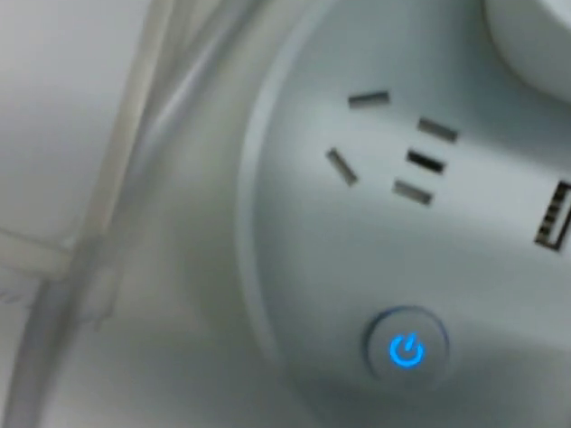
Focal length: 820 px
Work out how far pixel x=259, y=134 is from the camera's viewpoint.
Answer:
Around 0.160 m
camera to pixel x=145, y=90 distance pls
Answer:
Around 0.162 m
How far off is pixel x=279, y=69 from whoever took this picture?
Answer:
Around 0.158 m
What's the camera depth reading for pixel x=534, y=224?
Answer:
Around 0.147 m
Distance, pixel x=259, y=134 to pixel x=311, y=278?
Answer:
Around 0.029 m
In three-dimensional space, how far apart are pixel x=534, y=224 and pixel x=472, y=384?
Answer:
Around 0.032 m
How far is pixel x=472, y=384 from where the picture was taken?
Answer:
Around 0.152 m
